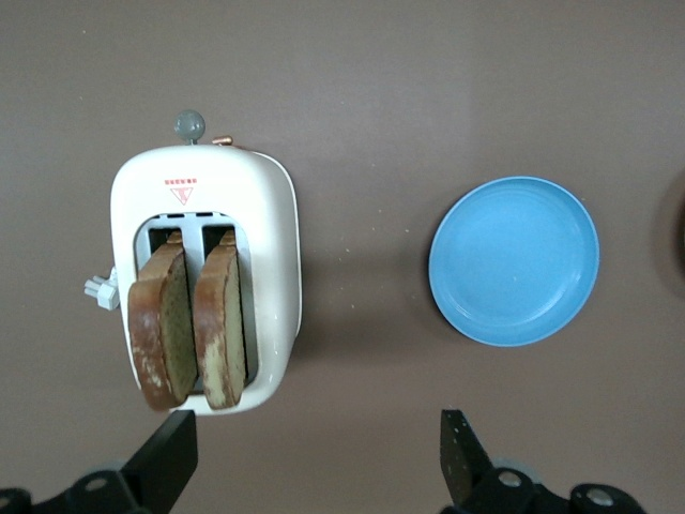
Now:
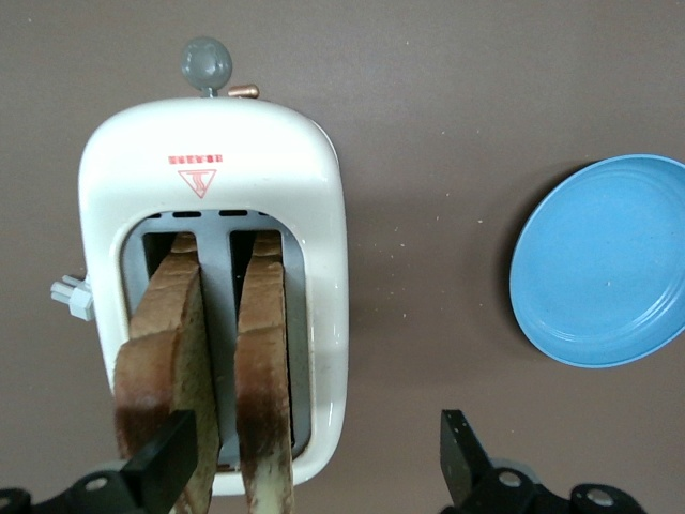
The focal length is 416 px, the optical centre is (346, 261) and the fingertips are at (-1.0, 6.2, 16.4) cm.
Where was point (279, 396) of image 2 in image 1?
[218, 308]
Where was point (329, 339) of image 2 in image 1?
[267, 298]
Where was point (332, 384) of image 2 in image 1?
[272, 330]
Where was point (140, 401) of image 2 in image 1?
[142, 310]
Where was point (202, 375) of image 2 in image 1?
[184, 318]
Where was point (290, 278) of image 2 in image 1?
[241, 257]
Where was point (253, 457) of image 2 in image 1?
[202, 342]
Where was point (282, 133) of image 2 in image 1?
[233, 164]
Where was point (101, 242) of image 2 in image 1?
[122, 236]
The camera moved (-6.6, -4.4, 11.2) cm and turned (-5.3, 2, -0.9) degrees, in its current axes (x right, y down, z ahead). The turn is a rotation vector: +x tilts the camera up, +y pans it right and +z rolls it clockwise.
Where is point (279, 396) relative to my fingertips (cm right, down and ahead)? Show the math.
In image 1: (218, 308)
Lens distortion: small
With the camera's turn undone = (218, 308) rotated by (5.3, -2, 0.9) degrees = (202, 267)
Disparity in y = 267 - 396 = -129 px
Pixels from centre = 267 - 261 = 6 px
Depth = (focal length × move down - pixels from centre × move ahead) / disparity = (416 × (-4.4) - 6 × 11.2) / (-129) = (-1830.4 - 67.2) / (-129) = -1897.6 / (-129) = 14.7 cm
Right of the camera = (x - centre x) × depth / focal length = (279 - 346) × 14.7 / 416 = -2.4 cm
Down from the camera = (y - centre y) × depth / focal length = (396 - 261) × 14.7 / 416 = 4.8 cm
From the fingertips = (right, down, depth) - fingertips = (-2.4, 4.8, 14.7) - (-1.0, 6.2, 16.4) = (-1.4, -1.4, -1.7) cm
Would closing now pinch that exact spot? maybe
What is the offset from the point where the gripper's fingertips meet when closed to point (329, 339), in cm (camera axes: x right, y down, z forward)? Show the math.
In image 1: (267, 298)
Lens distortion: small
With the camera's turn undone = (267, 298) rotated by (5.3, -2, 0.9) degrees = (252, 258)
Disparity in y = 258 - 339 = -81 px
Pixels from centre = 258 - 261 = -3 px
Depth = (focal length × move down - pixels from centre × move ahead) / disparity = (416 × (-4.4) - (-3) × 11.2) / (-81) = (-1830.4 - (-33.6)) / (-81) = -1796.8 / (-81) = 22.2 cm
Right of the camera = (x - centre x) × depth / focal length = (329 - 346) × 22.2 / 416 = -0.9 cm
Down from the camera = (y - centre y) × depth / focal length = (339 - 261) × 22.2 / 416 = 4.2 cm
From the fingertips = (right, down, depth) - fingertips = (-0.9, 4.2, 22.2) - (-1.0, 6.2, 16.4) = (0.1, -2.0, 5.8) cm
Would closing now pinch that exact spot? no
